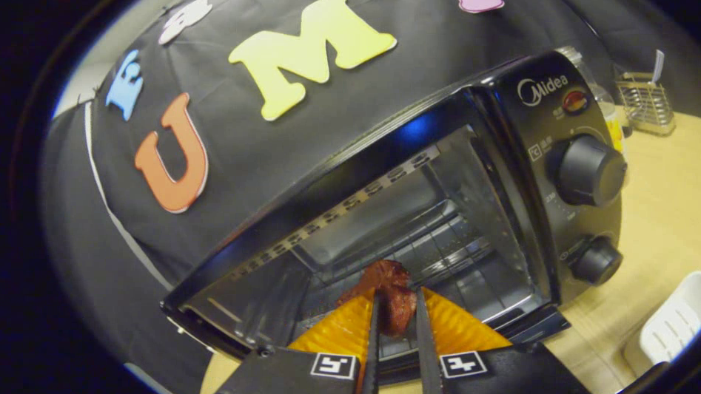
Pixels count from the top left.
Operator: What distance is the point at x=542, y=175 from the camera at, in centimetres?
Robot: It's about 7.5 cm away.
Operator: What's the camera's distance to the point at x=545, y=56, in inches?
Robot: 2.2 in from the camera.
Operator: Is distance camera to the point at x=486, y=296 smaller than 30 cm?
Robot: Yes
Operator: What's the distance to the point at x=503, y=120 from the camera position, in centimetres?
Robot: Its depth is about 7.2 cm.
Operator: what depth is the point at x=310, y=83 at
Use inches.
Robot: 18.0 in from the camera.
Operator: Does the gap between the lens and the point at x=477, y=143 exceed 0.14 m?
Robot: No
